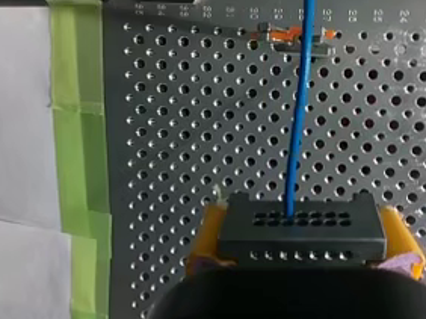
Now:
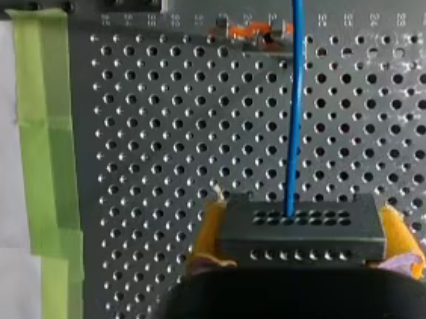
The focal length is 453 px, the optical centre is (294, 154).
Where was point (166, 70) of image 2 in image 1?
[197, 60]
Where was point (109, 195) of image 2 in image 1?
[138, 180]
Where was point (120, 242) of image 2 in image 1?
[147, 225]
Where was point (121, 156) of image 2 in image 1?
[151, 143]
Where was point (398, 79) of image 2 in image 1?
[424, 76]
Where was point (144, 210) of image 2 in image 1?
[171, 196]
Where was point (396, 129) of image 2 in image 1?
[420, 126]
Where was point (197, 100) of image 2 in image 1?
[225, 91]
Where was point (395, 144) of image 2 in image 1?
[418, 141]
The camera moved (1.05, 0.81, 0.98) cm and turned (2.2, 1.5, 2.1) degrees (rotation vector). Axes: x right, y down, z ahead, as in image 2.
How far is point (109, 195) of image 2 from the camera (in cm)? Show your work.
Match in image 1: (138, 180)
Lens distortion: small
Corrected for the turn = (138, 180) rotated by (-2.2, -1.5, -2.1) degrees = (125, 204)
Parallax in x = 125 - 109 = 16 px
Pixels from centre = 125 - 294 = -169 px
Depth = (focal length · move right - pixels from centre · move ahead) / parallax = (453 · 1.05 - (-169) · 0.98) / 16 = (475.65 - (-165.62)) / 16 = 641.27 / 16 = 40.1 cm
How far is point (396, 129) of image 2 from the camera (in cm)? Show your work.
Match in image 1: (420, 126)
Lens distortion: small
Corrected for the turn = (420, 126) rotated by (-2.2, -1.5, -2.1) degrees = (406, 139)
Parallax in x = 406 - 396 = 10 px
Pixels from centre = 406 - 294 = 112 px
Depth = (focal length · move right - pixels from centre · move ahead) / parallax = (453 · 1.05 - 112 · 0.98) / 10 = (475.65 - 109.76) / 10 = 365.89 / 10 = 36.6 cm
